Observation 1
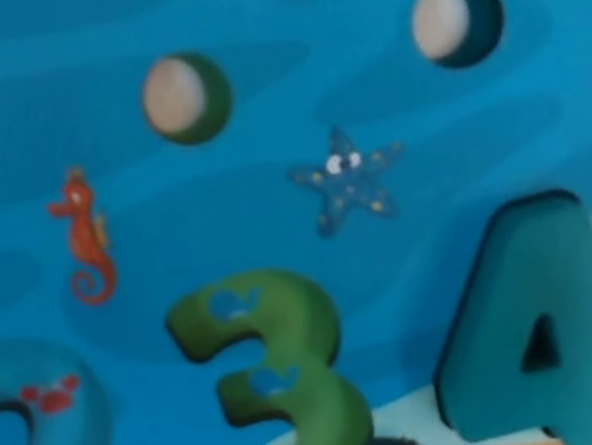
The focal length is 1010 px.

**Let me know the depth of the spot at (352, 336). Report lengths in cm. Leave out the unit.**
15.1

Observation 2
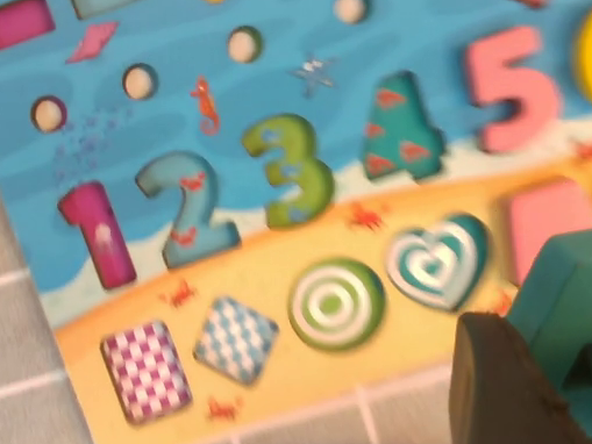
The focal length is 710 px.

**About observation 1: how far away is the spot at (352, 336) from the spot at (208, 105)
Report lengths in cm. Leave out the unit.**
4.0

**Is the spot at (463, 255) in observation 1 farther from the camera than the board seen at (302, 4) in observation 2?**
nope

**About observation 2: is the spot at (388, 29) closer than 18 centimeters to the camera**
nope

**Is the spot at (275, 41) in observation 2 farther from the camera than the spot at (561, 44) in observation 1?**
yep

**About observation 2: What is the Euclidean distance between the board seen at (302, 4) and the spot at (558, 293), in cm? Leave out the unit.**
16.1

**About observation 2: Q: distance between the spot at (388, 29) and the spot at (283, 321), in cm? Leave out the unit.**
11.1

